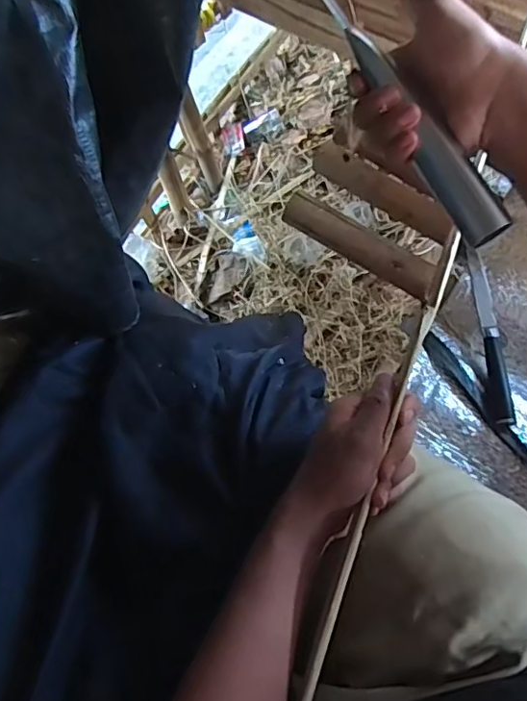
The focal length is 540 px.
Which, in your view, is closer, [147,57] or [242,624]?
[242,624]

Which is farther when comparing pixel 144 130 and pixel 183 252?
pixel 183 252

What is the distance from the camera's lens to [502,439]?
0.573 metres

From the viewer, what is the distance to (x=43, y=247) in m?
0.484

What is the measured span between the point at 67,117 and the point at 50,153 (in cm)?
3.3

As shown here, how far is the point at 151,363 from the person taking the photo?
0.533 metres

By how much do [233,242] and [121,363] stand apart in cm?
68.8

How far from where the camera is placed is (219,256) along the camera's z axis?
1166mm

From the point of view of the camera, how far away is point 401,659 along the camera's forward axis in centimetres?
38.0

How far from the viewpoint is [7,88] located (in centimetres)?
42.5

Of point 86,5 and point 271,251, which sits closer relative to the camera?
point 86,5

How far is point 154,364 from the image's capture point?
0.532m

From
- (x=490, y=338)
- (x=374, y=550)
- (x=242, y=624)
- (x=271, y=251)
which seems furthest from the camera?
(x=271, y=251)

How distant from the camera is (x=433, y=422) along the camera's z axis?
1.910 ft

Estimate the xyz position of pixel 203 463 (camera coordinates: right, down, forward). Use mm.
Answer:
(-54, 101, 478)

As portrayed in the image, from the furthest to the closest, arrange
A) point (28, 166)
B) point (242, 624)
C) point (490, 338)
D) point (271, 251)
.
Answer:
point (271, 251) → point (490, 338) → point (28, 166) → point (242, 624)

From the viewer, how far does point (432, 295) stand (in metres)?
0.431

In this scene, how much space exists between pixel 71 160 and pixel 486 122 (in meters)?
0.326

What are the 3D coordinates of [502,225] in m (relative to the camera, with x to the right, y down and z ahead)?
(0.154, -0.081, 0.356)

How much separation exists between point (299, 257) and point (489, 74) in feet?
2.610

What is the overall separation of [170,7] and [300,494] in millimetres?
398

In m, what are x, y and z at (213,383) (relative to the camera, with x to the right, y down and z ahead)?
(-0.048, 0.031, 0.516)

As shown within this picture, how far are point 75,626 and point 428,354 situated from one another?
0.435 m
